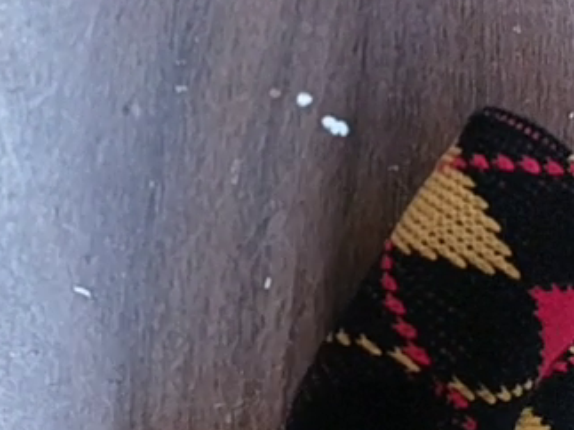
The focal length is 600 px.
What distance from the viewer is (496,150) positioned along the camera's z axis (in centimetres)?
9.5

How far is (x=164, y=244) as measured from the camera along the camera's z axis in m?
0.099

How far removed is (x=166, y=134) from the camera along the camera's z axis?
0.326 ft

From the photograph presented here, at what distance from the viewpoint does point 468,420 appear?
0.090 meters

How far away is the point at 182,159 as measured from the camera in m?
0.100

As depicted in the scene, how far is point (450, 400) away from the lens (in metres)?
0.091

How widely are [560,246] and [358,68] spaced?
0.047 m

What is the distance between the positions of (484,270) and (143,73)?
0.065 metres

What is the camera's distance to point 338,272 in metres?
0.104

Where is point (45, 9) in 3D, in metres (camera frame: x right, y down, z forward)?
(-0.043, -0.035, 0.096)

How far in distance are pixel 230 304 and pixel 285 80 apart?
0.129 ft

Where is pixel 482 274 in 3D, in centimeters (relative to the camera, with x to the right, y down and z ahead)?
(3.1, 1.0, 9.2)

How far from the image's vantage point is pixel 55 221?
96 millimetres

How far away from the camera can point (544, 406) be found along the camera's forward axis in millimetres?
104

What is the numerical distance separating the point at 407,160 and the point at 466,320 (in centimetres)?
3.1

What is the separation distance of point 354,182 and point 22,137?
0.058 metres

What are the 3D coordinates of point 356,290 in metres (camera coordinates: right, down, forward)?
(0.012, 0.013, 0.104)

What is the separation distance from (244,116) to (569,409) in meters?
0.083
